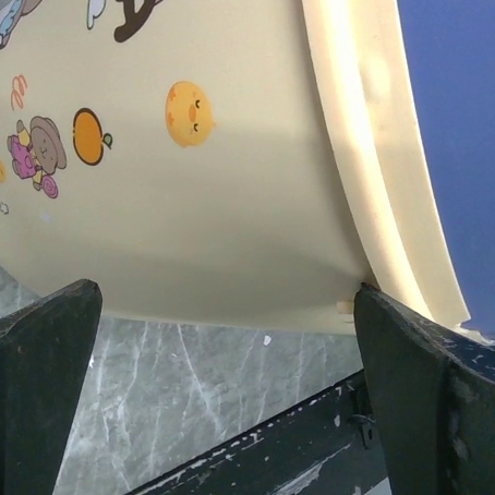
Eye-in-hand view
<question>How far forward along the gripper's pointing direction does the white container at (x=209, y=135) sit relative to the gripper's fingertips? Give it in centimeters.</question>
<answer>About 2 centimeters, forward only.</answer>
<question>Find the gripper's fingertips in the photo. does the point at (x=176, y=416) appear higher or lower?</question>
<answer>In the photo, the point at (x=176, y=416) appears lower than the gripper's fingertips.</answer>
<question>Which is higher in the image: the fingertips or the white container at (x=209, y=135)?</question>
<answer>In the image, the white container at (x=209, y=135) appears higher than the fingertips.</answer>
